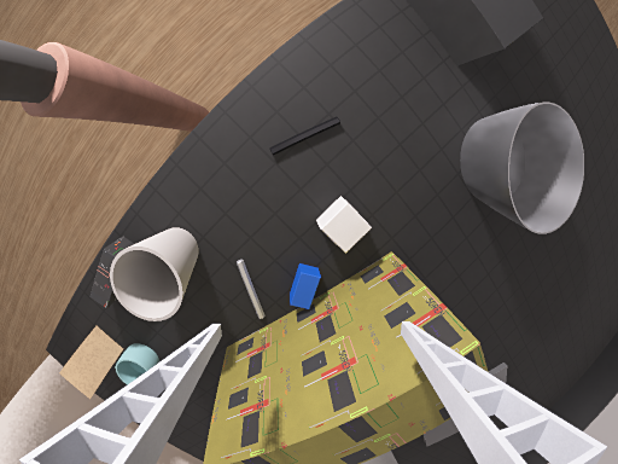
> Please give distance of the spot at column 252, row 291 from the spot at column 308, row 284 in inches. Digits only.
2.5
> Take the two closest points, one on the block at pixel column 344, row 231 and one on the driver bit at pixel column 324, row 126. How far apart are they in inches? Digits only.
2.6
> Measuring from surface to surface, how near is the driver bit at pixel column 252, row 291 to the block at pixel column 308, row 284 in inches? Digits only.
1.3
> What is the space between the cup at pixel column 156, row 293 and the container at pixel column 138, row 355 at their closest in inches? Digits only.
4.8
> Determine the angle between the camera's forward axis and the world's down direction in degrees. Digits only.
17
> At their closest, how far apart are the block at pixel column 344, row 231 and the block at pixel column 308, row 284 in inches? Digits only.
1.4
